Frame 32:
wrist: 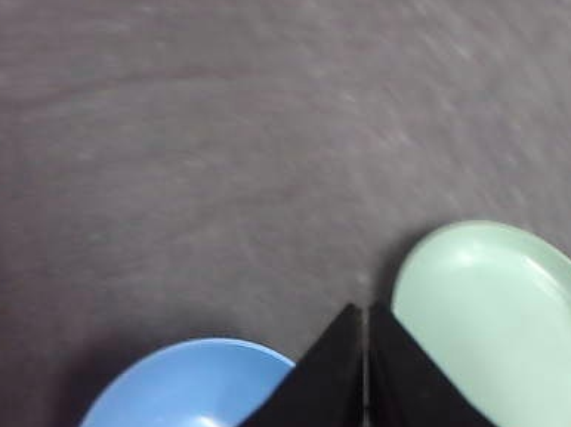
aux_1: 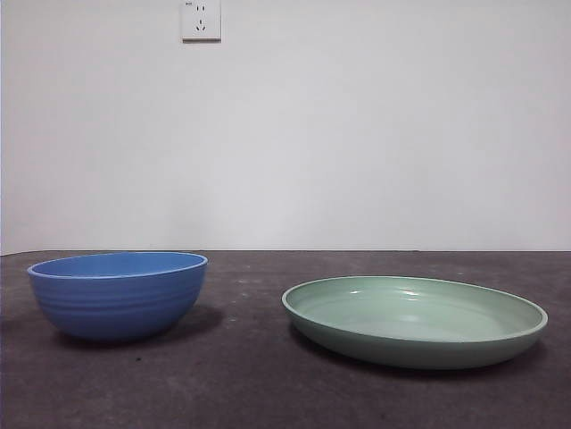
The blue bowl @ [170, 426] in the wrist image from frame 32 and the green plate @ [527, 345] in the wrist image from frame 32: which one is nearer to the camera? the blue bowl
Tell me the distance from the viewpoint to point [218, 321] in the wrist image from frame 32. 17.2 inches
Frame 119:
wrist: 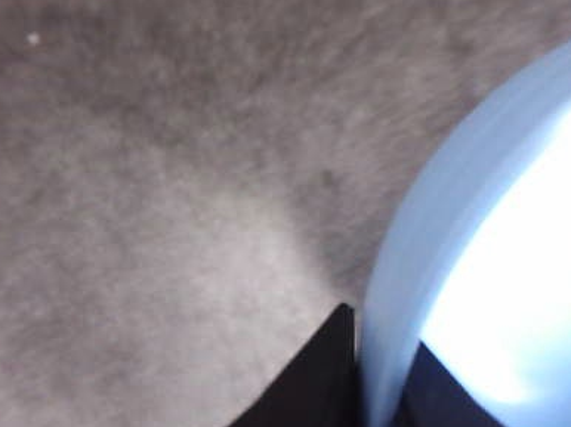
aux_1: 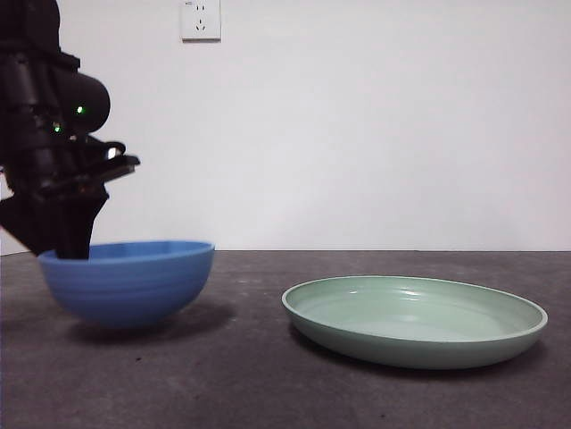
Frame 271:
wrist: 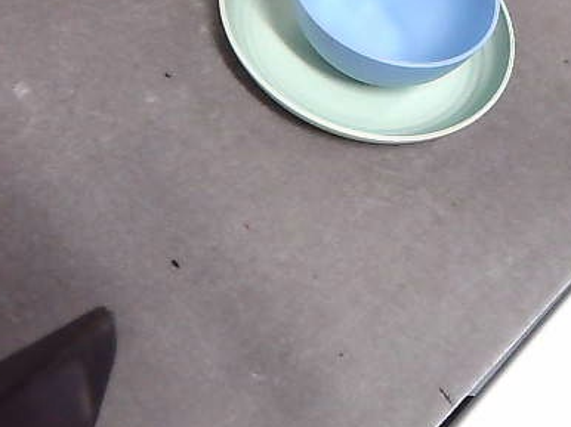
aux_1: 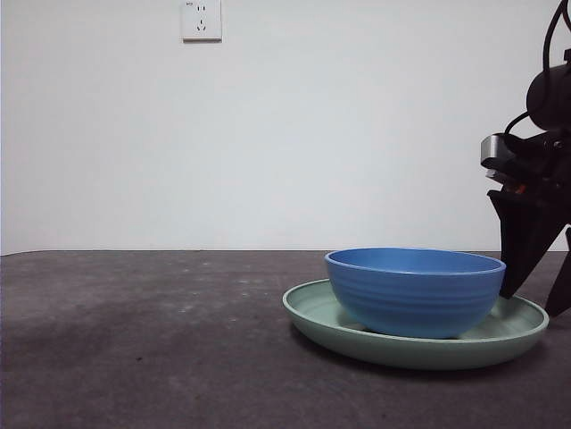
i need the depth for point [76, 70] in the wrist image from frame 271 16.1 inches
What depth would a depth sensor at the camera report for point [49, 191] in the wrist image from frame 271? 14.7 inches
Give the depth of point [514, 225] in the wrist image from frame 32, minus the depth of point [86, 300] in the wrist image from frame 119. 16.2 inches
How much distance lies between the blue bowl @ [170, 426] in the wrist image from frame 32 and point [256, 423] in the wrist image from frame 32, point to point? 12.5 inches
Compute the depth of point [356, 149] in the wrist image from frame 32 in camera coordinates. 21.6 inches
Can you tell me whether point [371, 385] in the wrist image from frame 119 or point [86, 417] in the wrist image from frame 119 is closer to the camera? point [371, 385] in the wrist image from frame 119
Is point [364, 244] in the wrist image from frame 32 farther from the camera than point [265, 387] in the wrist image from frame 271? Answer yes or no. yes
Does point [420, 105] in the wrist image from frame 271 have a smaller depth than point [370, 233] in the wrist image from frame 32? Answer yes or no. yes
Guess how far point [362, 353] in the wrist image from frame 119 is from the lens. 4.1 inches
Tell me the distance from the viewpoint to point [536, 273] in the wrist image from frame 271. 15.6 inches
